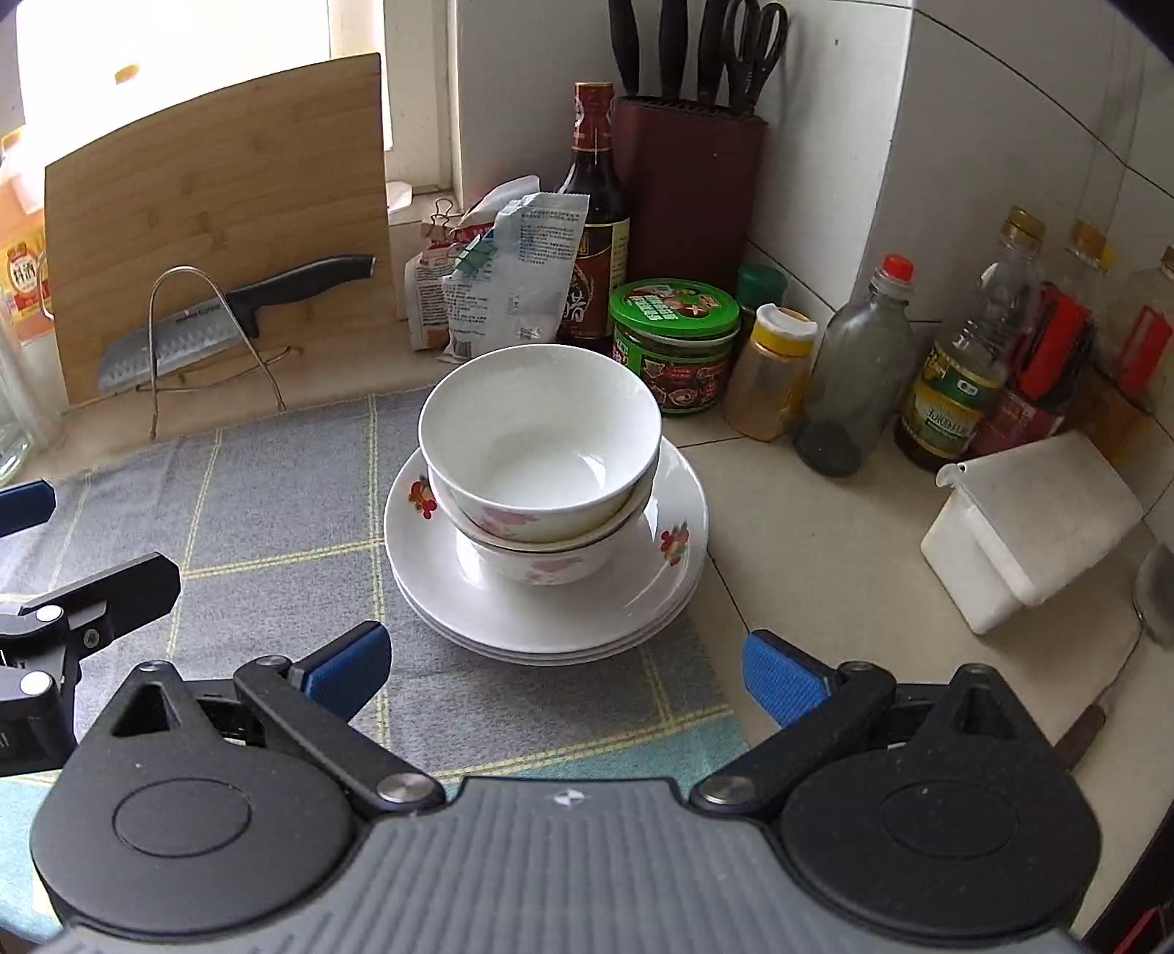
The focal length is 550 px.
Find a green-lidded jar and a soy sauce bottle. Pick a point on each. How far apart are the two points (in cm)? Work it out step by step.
Green-lidded jar: pixel (672, 346), depth ≈ 37.8 cm
Soy sauce bottle: pixel (591, 213), depth ≈ 38.5 cm
Offset in the image plane ≈ 12.6 cm
Depth offset = 38.5 - 37.8 = 0.7 cm
Distance = sqrt(offset in the image plane^2 + depth offset^2) = sqrt(12.6^2 + 0.7^2) = 12.6 cm
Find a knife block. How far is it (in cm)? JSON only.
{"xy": [690, 184], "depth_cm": 38.6}
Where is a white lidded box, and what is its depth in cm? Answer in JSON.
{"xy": [1028, 522], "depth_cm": 25.9}
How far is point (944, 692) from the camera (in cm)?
7.5
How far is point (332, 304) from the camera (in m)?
0.398
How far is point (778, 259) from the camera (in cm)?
41.6
